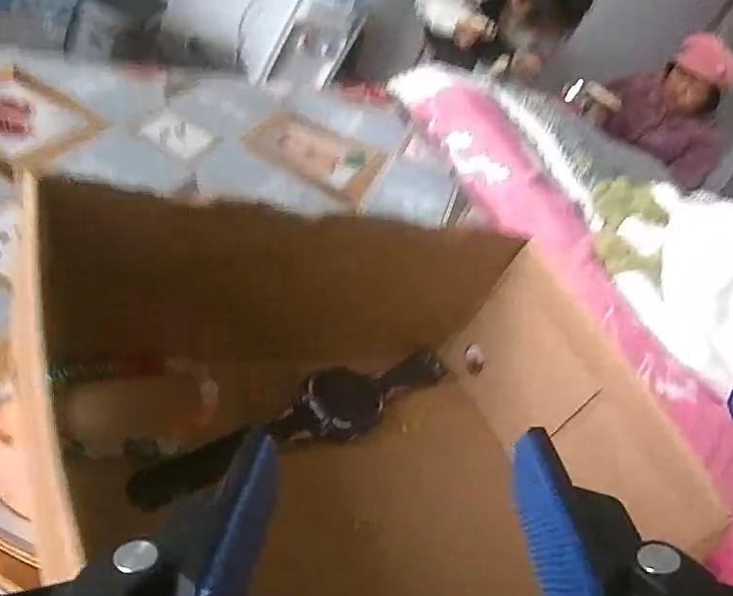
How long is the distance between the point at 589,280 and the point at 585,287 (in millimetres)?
12

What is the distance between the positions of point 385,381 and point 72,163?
0.267 m

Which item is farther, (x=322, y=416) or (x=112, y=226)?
(x=322, y=416)

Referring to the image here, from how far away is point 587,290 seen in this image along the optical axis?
572 mm

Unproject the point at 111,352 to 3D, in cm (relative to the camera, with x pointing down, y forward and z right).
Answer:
(2.7, 27.2, -12.6)

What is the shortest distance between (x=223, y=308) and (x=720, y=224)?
611 millimetres

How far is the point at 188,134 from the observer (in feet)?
1.581

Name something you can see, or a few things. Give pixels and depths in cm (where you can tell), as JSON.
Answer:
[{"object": "coloured bead bracelet", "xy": [127, 396]}, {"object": "open cardboard box", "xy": [290, 281], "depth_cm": 29.6}, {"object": "pink quilt", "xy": [580, 271]}, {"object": "black watch", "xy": [341, 411], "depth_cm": 31.9}]

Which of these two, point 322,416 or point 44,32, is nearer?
point 322,416

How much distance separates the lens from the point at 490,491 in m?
0.346

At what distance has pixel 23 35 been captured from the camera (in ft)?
4.329

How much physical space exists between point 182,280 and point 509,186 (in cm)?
50.6

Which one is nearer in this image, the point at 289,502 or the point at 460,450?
the point at 289,502

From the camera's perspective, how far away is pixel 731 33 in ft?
6.976

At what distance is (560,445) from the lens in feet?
1.125

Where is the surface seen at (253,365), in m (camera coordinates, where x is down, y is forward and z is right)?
(0.038, 0.327, -0.063)

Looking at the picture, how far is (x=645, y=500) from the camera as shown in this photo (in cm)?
29.2

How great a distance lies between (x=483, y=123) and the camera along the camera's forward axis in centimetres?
76.2
